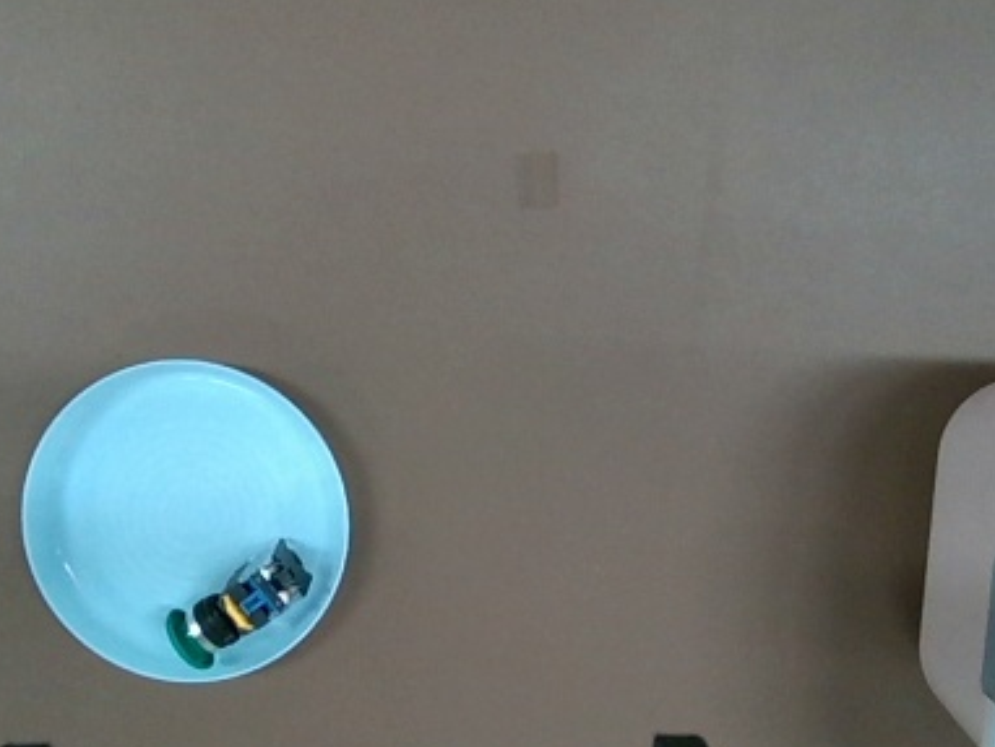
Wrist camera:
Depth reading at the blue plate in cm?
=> 57.4 centimeters.
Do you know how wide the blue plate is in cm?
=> 18.3 centimeters.
